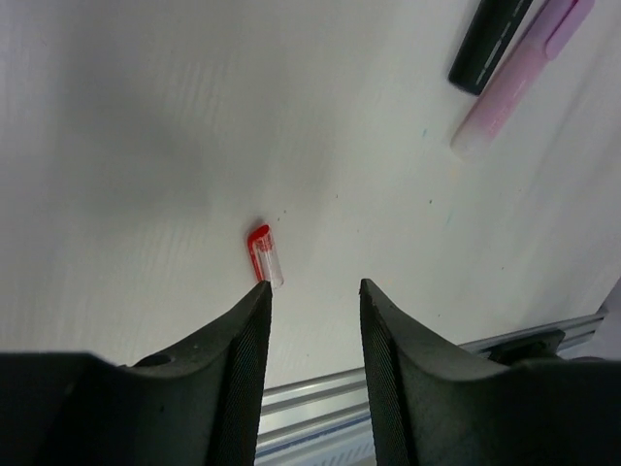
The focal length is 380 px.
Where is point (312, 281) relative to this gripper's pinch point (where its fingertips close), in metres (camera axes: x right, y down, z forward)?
(0.000, 0.009, 0.080)

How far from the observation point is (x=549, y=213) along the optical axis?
1.206ft

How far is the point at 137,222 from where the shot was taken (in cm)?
15.5

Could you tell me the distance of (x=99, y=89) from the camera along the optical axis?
126mm

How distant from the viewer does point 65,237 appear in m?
0.142

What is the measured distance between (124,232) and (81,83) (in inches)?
2.26

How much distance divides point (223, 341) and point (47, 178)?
96 millimetres

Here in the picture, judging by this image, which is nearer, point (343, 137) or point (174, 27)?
point (174, 27)

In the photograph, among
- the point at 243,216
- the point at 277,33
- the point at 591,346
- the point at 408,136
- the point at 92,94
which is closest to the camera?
the point at 92,94

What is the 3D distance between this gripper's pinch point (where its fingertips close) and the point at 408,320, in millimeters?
59

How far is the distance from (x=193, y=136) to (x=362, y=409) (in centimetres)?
28.8

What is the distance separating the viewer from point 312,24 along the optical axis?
155mm

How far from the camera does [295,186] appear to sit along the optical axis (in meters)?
0.189

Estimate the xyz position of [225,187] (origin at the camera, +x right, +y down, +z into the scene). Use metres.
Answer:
(-0.040, -0.021, 0.168)

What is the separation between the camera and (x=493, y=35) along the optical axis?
0.642ft

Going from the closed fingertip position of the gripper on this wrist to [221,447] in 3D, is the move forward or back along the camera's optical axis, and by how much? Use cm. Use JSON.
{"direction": "back", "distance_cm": 7.7}

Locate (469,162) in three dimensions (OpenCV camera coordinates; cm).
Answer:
(10.4, -4.9, 25.7)

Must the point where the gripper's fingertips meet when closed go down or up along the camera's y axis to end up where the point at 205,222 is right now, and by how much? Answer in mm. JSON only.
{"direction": "up", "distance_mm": 24}

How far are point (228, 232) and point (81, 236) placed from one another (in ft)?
0.197

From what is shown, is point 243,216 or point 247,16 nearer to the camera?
point 247,16

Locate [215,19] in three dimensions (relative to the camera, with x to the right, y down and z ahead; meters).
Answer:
(-0.036, -0.077, 0.135)

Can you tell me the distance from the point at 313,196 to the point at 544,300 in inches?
16.97

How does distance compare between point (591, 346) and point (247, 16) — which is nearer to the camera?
point (247, 16)

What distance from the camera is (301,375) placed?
270mm

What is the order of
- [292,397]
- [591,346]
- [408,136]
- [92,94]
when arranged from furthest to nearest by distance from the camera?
[591,346]
[292,397]
[408,136]
[92,94]

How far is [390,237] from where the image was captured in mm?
250

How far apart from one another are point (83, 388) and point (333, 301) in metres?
0.218
